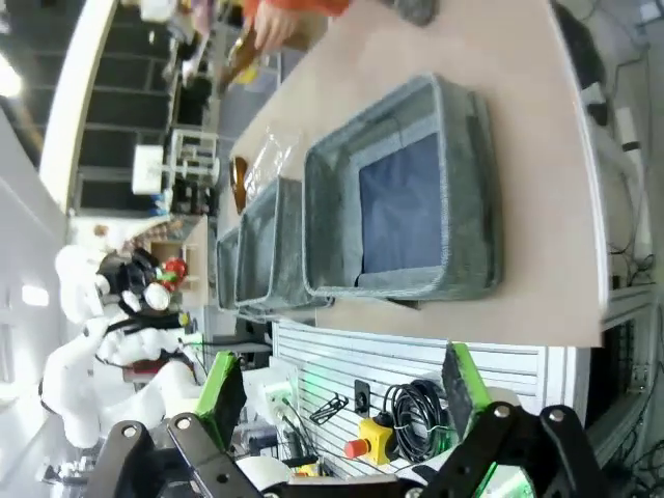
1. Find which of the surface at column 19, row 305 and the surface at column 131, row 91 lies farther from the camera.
The surface at column 131, row 91
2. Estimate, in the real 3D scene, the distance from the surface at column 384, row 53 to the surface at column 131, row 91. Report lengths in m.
Approximately 6.19 m
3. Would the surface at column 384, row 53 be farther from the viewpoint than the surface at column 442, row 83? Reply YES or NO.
YES
